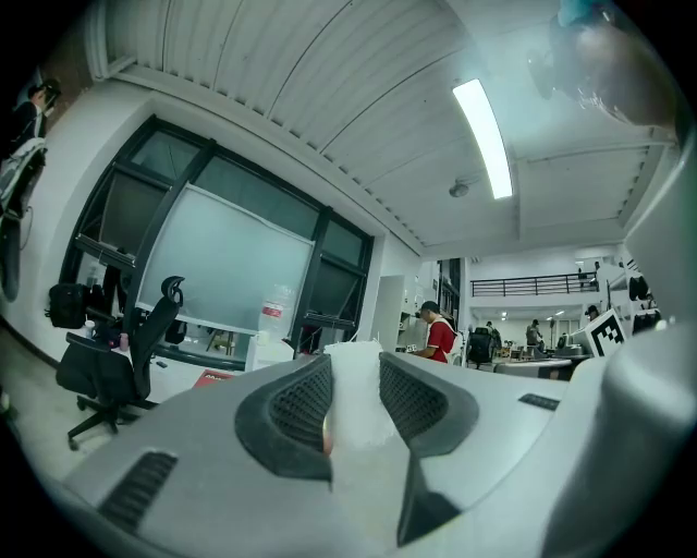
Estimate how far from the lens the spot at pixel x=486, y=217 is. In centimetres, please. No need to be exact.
About 193 cm.
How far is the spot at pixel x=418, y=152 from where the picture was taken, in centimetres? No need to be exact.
The spot at pixel x=418, y=152 sits about 138 cm away.
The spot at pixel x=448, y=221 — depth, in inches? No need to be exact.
I'd say 91 in.
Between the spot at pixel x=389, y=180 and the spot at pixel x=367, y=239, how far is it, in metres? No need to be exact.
Estimated: 1.06 m.
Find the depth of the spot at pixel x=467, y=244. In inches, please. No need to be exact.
Close to 103 in.
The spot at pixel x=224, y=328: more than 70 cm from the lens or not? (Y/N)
Y
